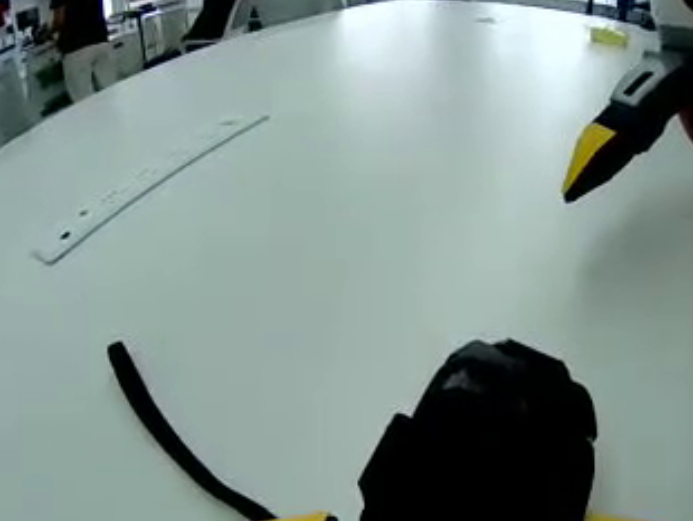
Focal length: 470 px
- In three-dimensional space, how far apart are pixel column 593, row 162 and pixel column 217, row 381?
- About 225 mm.
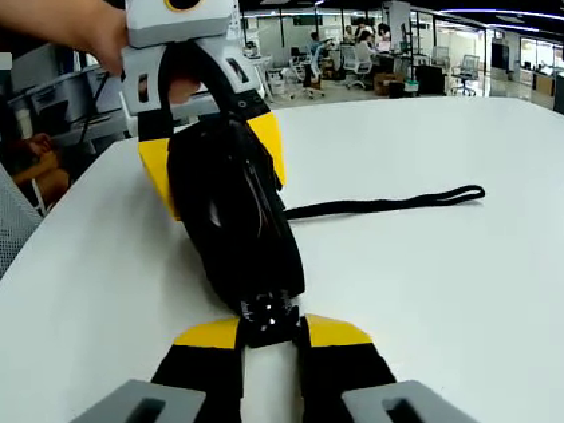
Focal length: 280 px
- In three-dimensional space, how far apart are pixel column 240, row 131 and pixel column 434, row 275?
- About 134 mm.
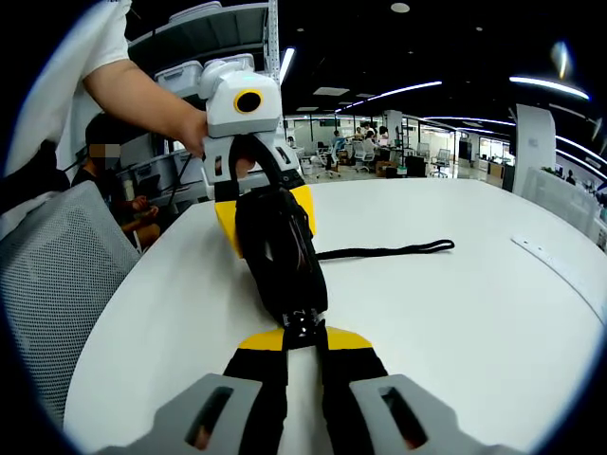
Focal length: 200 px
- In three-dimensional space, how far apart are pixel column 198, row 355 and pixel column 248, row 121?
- About 204 mm.
